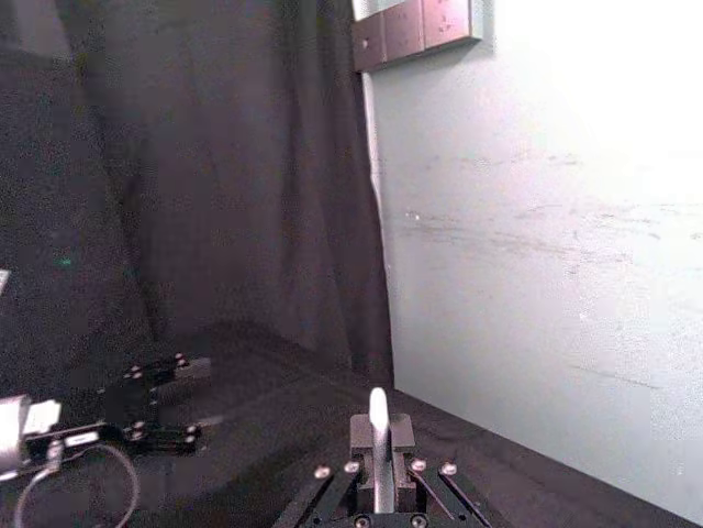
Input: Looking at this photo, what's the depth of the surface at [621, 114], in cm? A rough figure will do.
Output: 58 cm
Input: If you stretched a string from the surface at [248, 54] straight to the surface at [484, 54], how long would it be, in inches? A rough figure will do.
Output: 17 in
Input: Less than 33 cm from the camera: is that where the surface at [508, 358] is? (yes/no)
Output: no
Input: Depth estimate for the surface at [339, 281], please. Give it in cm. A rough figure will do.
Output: 96 cm
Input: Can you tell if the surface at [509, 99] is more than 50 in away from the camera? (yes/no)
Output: no
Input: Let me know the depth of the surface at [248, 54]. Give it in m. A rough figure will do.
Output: 0.80 m
